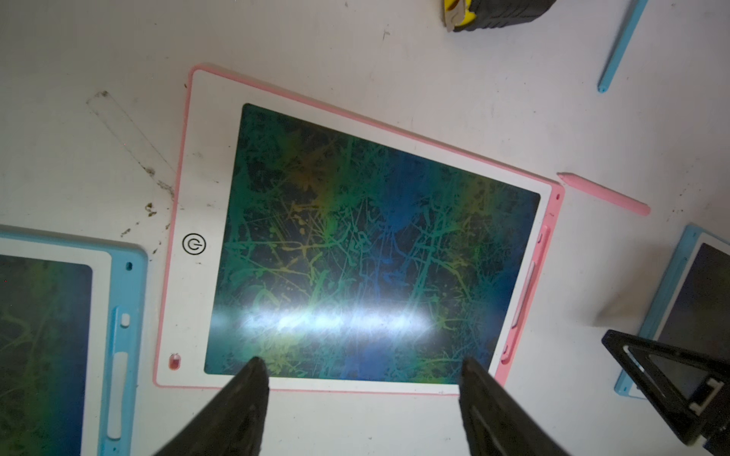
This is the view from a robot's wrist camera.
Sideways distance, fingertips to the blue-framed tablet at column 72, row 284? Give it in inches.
6.6 inches left, approximately.

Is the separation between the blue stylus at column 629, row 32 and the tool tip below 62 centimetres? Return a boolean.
true

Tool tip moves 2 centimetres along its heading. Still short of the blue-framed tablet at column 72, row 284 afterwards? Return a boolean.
true

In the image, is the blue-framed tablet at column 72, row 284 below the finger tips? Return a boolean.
False.

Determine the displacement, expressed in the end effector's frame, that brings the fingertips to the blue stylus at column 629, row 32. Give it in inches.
It's 8.7 inches right, 5.0 inches up and 7.6 inches forward in the gripper's frame.

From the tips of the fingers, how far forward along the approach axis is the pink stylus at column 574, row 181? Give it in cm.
Around 15.5 centimetres to go.

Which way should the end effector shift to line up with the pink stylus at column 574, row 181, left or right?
The pink stylus at column 574, row 181? right.

